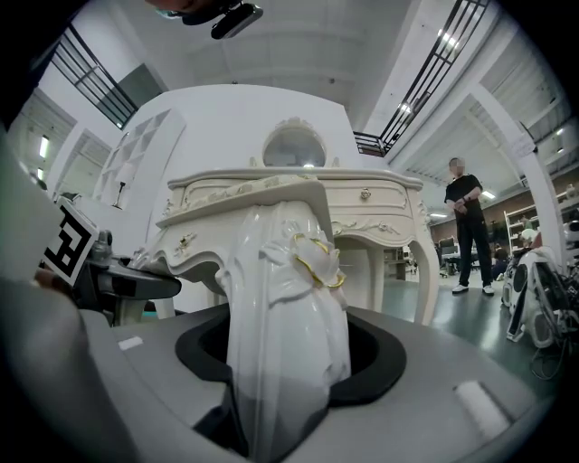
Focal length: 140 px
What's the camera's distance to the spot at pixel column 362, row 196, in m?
0.38
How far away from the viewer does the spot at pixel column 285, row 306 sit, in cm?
7
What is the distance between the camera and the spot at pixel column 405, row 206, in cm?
36
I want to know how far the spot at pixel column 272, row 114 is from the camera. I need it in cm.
108
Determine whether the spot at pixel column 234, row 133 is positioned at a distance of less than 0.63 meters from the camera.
no
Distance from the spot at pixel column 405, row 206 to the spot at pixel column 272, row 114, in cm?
140
